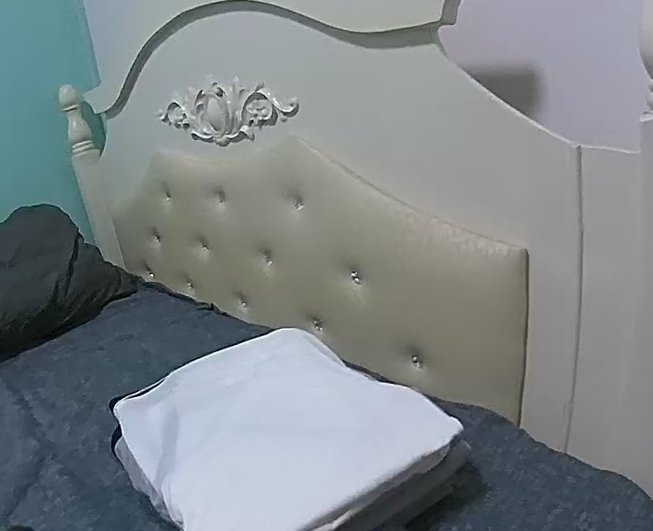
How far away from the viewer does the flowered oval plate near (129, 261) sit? This image doesn't seem to have a flowered oval plate in it.
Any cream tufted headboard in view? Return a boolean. true
